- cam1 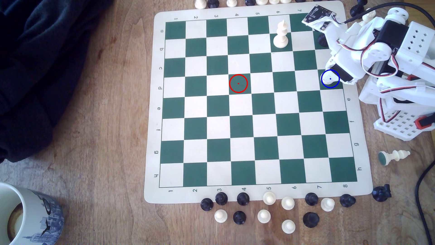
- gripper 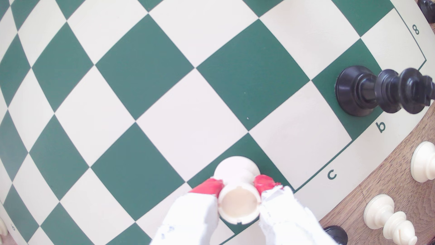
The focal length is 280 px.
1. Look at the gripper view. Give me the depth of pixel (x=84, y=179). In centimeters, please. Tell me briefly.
The distance from the camera to pixel (x=84, y=179) is 13.1 centimeters.
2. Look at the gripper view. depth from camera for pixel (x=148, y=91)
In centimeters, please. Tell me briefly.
From the lens, pixel (x=148, y=91) is about 12.2 centimeters away.
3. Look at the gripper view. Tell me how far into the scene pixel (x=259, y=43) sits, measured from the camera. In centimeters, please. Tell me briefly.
The image puts pixel (x=259, y=43) at a depth of 11.8 centimeters.
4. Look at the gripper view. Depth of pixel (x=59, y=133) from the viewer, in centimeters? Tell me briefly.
The distance from the camera to pixel (x=59, y=133) is 12.6 centimeters.
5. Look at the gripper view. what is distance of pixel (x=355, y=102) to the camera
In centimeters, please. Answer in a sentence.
Relative to the camera, pixel (x=355, y=102) sits at a depth of 11.6 centimeters.
